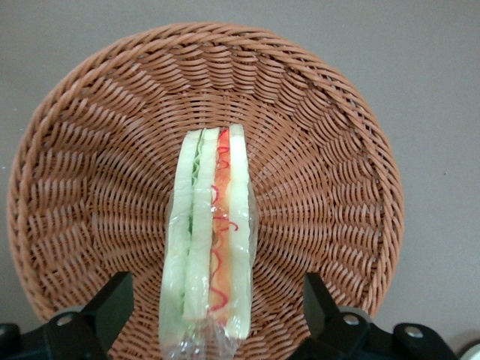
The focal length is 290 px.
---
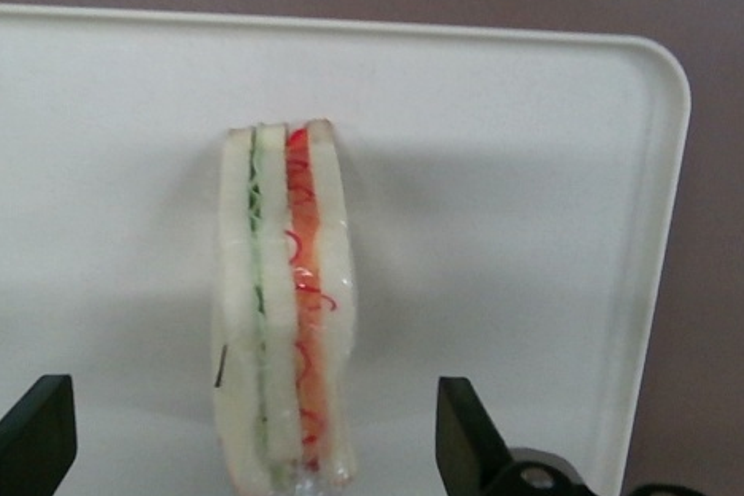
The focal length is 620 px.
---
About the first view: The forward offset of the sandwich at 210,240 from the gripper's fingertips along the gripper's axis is 0.8 cm.
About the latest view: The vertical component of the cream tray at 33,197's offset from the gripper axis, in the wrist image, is 2.8 cm up.
